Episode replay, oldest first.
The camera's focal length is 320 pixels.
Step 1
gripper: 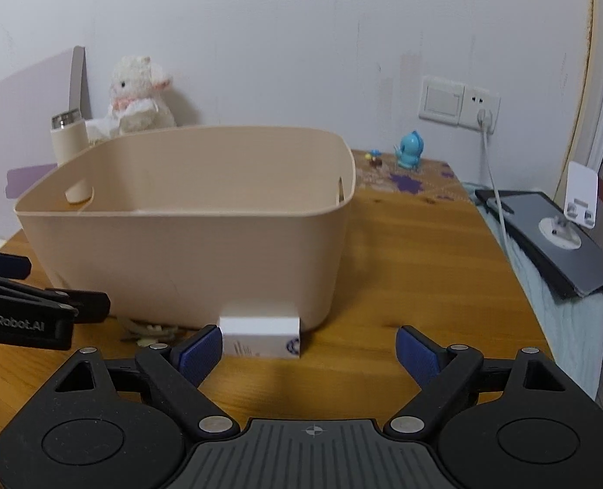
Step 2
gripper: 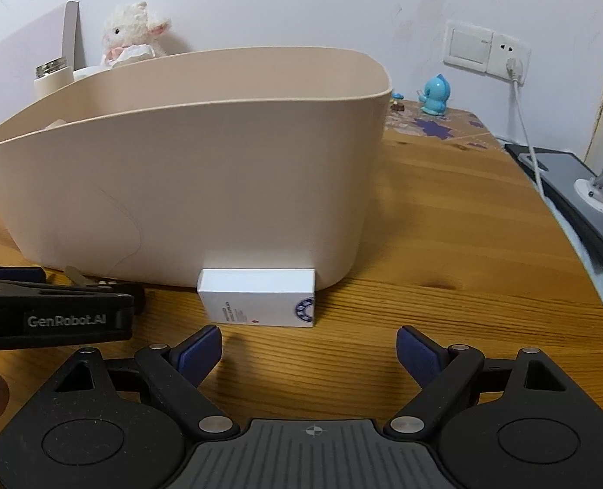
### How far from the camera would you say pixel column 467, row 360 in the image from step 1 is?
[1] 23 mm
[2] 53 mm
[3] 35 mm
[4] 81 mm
[4]

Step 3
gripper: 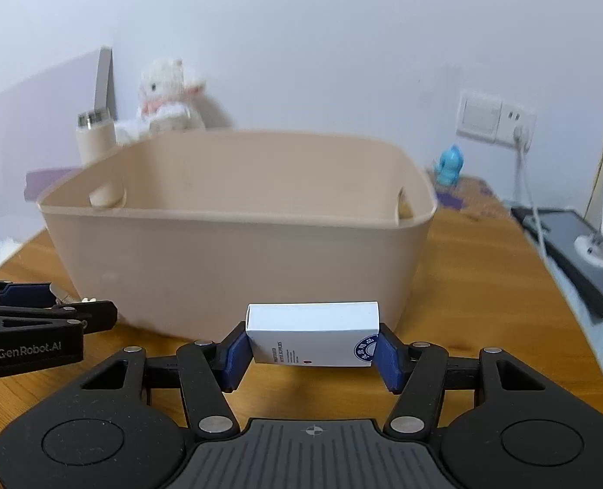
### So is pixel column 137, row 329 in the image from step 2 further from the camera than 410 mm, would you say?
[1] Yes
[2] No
[2]

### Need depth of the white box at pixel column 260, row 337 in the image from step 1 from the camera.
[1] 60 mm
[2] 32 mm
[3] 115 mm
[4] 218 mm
[4]

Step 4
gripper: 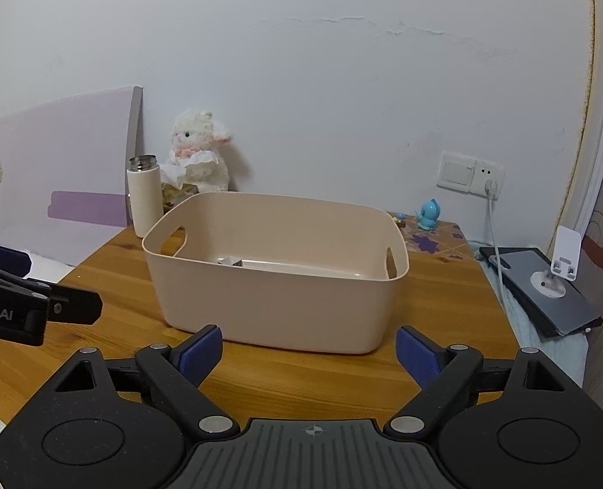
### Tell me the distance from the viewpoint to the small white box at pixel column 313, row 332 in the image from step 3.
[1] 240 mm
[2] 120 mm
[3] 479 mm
[2]

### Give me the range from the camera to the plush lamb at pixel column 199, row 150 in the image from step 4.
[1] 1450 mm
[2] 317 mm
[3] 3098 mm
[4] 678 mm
[4]

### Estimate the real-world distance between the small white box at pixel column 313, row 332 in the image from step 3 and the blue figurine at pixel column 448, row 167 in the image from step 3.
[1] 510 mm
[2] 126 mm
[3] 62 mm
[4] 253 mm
[1]

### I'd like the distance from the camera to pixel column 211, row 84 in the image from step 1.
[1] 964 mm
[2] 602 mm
[2]

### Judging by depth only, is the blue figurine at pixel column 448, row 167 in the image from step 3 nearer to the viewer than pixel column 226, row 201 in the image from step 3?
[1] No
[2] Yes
[1]

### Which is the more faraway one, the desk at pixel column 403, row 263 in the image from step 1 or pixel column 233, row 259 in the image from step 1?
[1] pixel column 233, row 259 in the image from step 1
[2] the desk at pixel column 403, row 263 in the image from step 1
[2]

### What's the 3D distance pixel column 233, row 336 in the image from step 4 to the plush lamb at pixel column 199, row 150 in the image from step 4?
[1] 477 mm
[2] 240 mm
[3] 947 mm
[1]

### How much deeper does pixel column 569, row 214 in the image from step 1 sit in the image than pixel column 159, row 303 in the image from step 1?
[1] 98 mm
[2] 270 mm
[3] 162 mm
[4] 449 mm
[3]

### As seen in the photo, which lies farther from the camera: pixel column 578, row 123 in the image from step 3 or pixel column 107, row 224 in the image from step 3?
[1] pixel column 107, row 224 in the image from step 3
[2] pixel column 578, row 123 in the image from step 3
[2]

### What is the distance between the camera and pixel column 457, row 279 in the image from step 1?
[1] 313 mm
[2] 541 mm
[1]

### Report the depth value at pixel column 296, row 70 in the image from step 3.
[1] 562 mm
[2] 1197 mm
[1]

